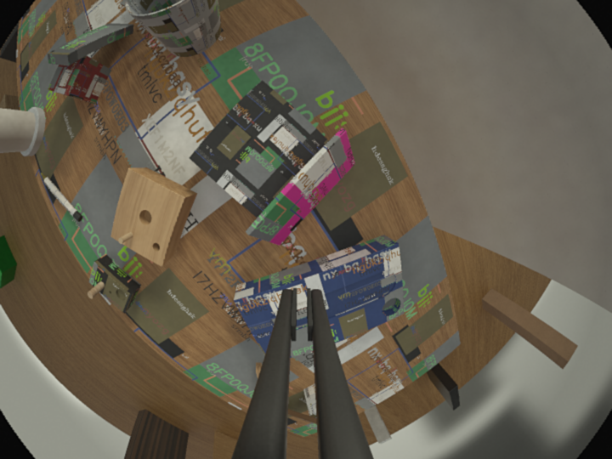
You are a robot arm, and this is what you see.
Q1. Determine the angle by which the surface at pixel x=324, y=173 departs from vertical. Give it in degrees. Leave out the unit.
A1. 39

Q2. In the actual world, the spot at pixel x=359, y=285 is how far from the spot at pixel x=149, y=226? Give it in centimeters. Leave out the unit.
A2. 26

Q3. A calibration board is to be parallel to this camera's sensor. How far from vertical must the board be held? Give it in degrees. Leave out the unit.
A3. 72

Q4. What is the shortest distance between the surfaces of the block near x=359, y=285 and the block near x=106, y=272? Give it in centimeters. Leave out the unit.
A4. 15

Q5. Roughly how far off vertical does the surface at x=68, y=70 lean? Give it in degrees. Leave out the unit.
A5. 90

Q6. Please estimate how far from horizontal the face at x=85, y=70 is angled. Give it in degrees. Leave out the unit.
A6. 89

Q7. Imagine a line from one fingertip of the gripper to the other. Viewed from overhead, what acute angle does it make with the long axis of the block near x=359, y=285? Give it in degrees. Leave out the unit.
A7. 17

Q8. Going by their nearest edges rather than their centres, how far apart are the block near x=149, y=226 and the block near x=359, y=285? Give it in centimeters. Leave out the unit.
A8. 9

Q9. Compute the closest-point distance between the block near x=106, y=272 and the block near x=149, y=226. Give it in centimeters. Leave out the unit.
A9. 7

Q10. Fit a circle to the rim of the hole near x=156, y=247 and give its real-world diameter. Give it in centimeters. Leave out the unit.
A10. 1

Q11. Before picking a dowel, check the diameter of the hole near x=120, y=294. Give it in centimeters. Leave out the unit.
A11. 2

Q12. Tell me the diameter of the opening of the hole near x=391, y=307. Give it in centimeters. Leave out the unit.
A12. 3

